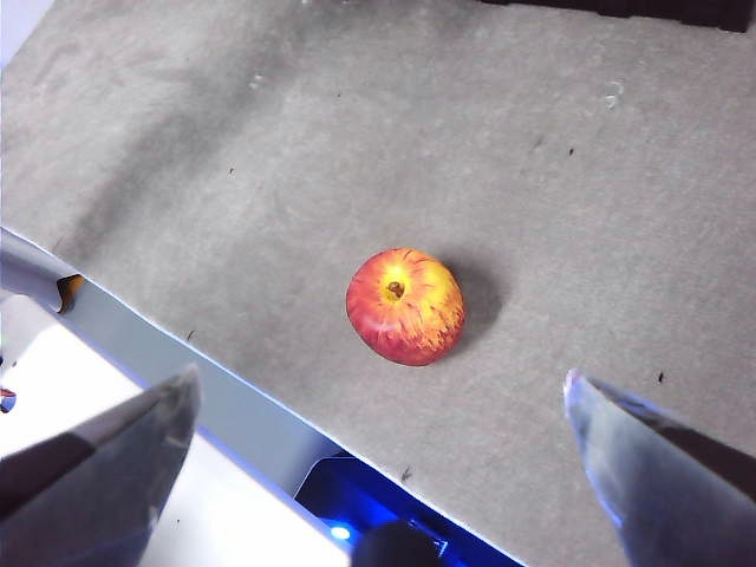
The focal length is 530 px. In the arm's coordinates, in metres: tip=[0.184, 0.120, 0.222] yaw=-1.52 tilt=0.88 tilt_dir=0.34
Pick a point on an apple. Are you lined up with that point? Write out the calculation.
Apple: at (405, 306)
Spot straight below the gripper: (503, 480)
Gap right in the image ≈ -0.039 m
Gap up in the image ≈ 0.090 m
Image right, in the arm's axes = (cos(yaw), sin(yaw)) = (cos(-1.52), sin(-1.52)) = (0.051, -0.999)
Image up, in the arm's axes = (-sin(yaw), cos(yaw)) = (0.999, 0.051)
Move = gap right × image right + gap up × image up = -0.039 × (0.051, -0.999) + 0.090 × (0.999, 0.051) = (0.088, 0.044) m
Target = tip + move = (0.184, 0.120) + (0.088, 0.044) = (0.272, 0.164) m
Distance to move = √(0.088² + 0.044²) = 0.098 m
Lined up (within 0.02 m)? 0.098 ≥ 0.02, so no
